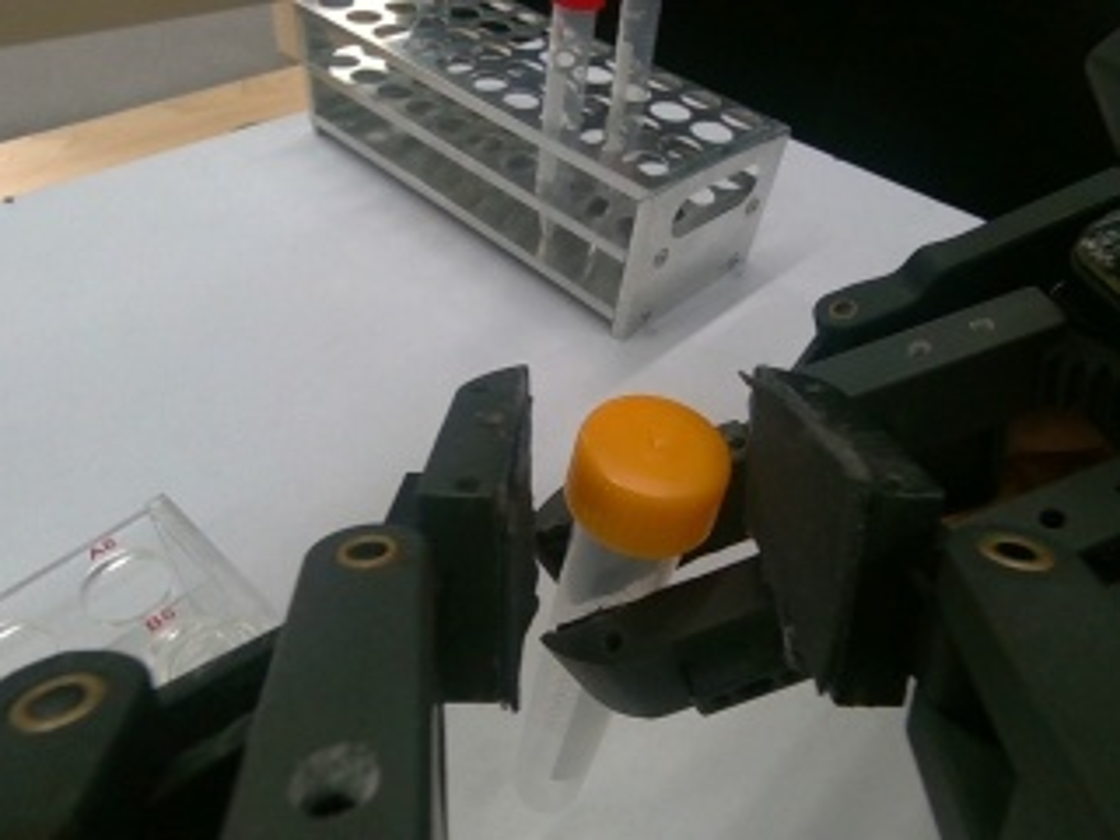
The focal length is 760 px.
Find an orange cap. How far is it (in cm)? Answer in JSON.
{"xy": [649, 470], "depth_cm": 9.9}
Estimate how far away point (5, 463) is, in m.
0.260
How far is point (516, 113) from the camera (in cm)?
32.6
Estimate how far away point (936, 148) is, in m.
0.892
